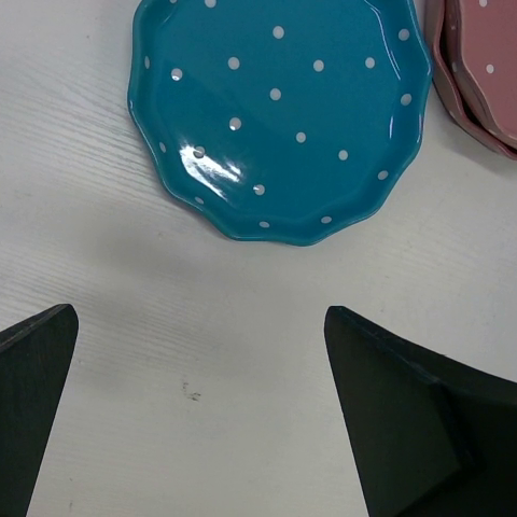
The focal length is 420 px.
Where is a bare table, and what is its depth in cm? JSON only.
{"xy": [5, 163], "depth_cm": 25.4}
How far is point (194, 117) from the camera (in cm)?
26.3
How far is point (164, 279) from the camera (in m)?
0.28
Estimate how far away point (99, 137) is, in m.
0.26
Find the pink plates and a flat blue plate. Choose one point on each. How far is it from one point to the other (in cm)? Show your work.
Pink plates: at (512, 77), depth ≈ 27.9 cm
Flat blue plate: at (280, 108), depth ≈ 27.2 cm
Gap in the image plane ≈ 15.9 cm
Depth gap = 27.9 − 27.2 = 0.7 cm
Straight-line distance = √(gap in the image plane² + depth gap²) = √(15.9² + 0.7²) = 15.9 cm
